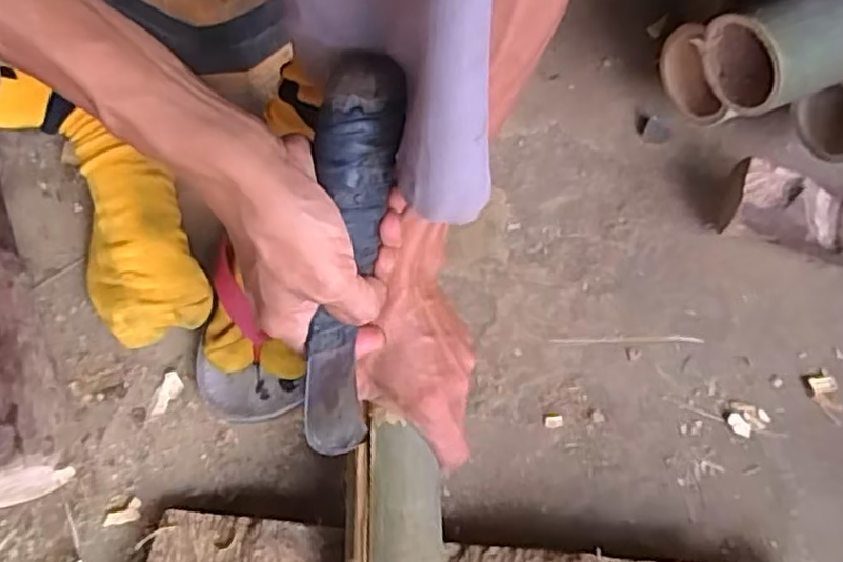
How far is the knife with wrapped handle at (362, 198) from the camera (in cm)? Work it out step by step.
Edge pixels: (370, 51), (319, 453)
True size: about 19.9 cm
Size in pixels = sqrt((370 - 319)^2 + (453 - 51)^2) = 405 px
Focal length: about 740 px
Distance from the camera = focal length * true size / size in pixels = 740 * 19.9 / 405 = 36.4 cm
